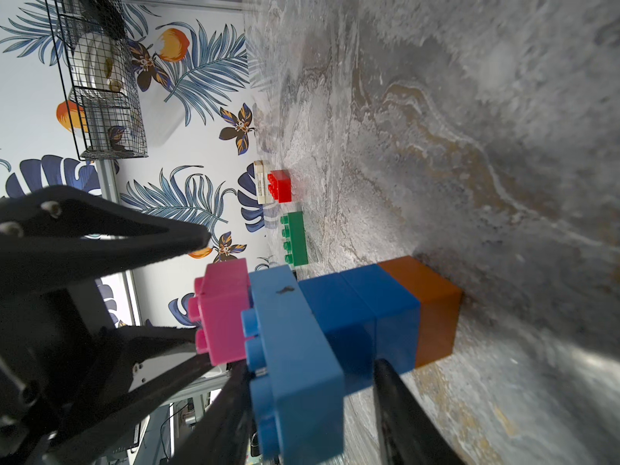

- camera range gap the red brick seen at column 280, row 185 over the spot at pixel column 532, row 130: 0.291 m
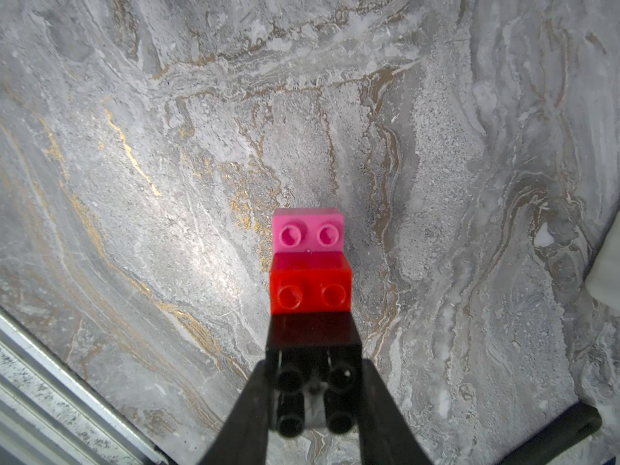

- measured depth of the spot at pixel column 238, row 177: 0.192 m
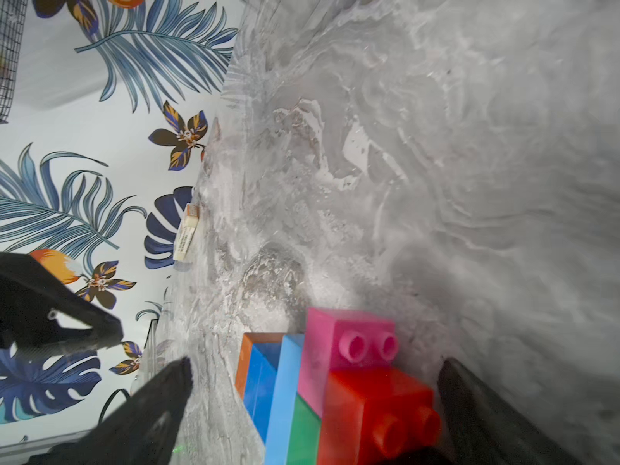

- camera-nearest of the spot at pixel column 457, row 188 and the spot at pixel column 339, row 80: The spot at pixel column 457, row 188
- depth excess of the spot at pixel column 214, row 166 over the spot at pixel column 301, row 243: 0.204 m
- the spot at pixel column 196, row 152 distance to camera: 0.568 m
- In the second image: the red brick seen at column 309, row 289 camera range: 0.098 m
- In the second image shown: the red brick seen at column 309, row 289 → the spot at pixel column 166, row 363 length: 0.195 m
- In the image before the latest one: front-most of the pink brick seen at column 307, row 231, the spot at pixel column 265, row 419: The spot at pixel column 265, row 419
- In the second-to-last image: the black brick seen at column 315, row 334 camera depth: 0.088 m
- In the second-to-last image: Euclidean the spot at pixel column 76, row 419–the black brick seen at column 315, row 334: 0.273 m
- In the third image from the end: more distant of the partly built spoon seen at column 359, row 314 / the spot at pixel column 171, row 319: The spot at pixel column 171, row 319
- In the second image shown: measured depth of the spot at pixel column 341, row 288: 0.097 m
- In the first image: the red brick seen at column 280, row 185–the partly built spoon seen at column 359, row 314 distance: 0.290 m
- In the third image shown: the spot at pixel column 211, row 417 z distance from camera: 0.240 m
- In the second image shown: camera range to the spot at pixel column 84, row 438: 0.237 m
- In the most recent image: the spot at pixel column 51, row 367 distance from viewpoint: 0.563 m
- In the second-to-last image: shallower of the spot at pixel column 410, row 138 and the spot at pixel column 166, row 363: The spot at pixel column 410, row 138
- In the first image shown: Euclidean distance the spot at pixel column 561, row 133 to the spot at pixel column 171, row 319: 0.909 m
